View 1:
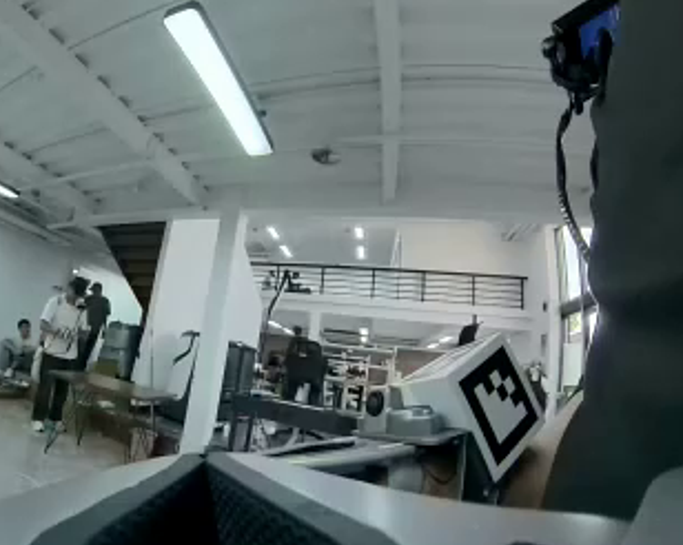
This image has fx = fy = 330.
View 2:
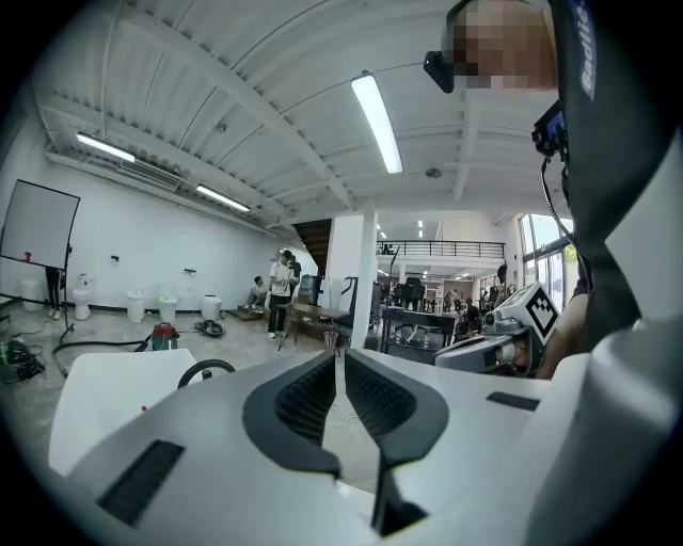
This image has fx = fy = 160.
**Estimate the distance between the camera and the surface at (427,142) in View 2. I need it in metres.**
1.52 m.

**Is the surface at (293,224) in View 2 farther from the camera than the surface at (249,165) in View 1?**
Yes.

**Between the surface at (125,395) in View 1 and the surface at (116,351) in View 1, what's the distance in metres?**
2.69 m.

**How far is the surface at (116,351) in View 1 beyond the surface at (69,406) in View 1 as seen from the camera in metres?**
1.37 m.

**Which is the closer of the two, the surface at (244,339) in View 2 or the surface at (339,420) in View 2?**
The surface at (339,420) in View 2.

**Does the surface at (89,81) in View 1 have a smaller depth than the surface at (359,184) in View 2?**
Yes.

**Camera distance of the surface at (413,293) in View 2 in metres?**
3.07 m.

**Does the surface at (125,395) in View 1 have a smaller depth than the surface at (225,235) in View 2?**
Yes.

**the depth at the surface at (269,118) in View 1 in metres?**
2.47 m.

